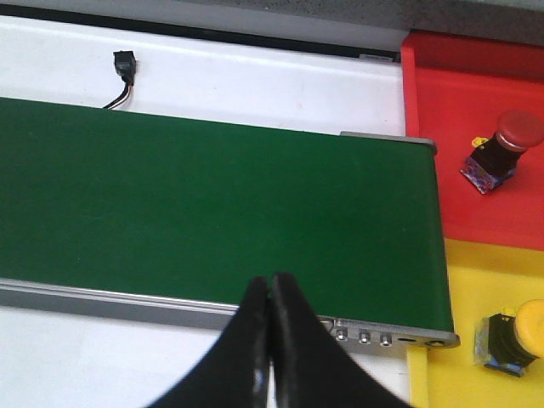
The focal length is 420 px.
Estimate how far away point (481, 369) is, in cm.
32.0
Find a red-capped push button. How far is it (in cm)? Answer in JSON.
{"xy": [520, 127], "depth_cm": 34.4}
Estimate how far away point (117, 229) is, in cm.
29.3
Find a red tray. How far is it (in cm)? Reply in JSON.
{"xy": [463, 81], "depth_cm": 47.5}
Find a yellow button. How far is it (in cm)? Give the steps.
Location: (529, 318)
Opposite edges: (529, 301), (529, 352)
Size in pixels = 352 - 301 = 51 px
Real size ~ 3.1 cm
Distance = focal length * real size / size in pixels = 420 * 3.1 / 51 = 25.5 cm
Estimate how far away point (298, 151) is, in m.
0.332
